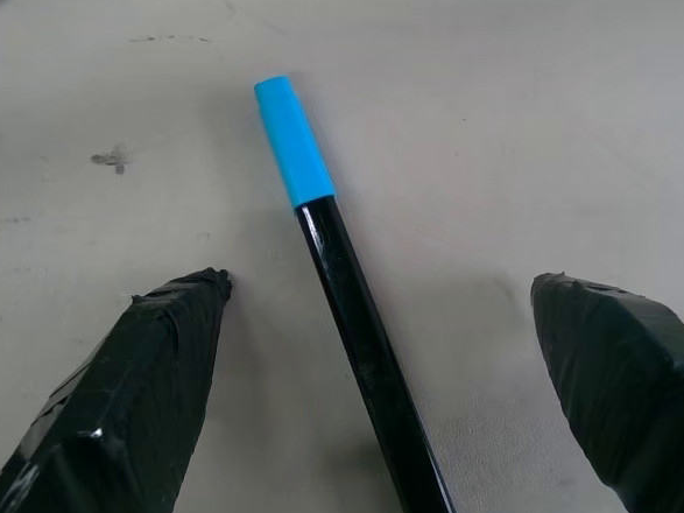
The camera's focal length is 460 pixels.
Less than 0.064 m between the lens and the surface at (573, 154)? No
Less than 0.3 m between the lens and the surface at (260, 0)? Yes
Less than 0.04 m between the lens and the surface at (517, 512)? No
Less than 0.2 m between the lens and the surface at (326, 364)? Yes
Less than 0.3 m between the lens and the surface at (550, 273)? Yes
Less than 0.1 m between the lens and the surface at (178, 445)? Yes
